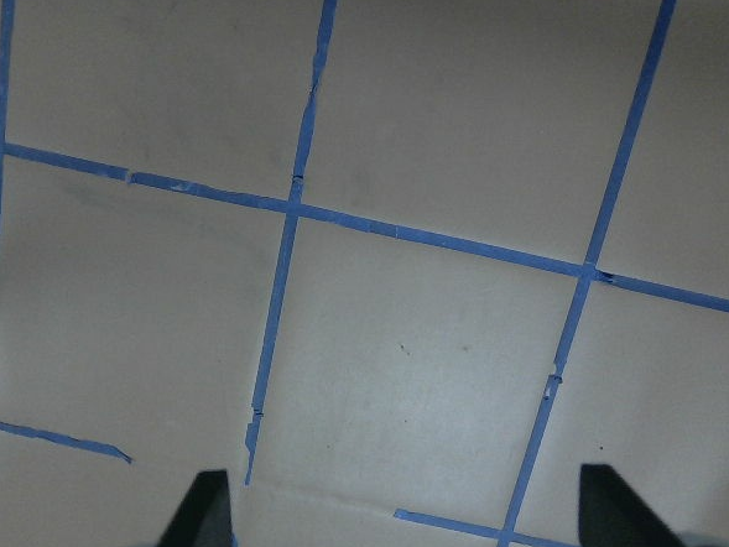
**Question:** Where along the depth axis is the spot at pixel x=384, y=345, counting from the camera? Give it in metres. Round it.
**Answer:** 0.48 m.

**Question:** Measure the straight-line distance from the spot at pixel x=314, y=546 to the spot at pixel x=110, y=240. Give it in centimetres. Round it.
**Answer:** 32 cm.

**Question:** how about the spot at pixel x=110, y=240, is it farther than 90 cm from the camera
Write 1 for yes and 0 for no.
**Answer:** 0

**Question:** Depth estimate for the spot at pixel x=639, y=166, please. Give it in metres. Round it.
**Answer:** 0.44 m.

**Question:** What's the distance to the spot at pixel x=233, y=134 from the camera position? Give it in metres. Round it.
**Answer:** 0.44 m.

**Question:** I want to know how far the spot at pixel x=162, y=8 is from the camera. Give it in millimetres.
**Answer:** 423 mm.

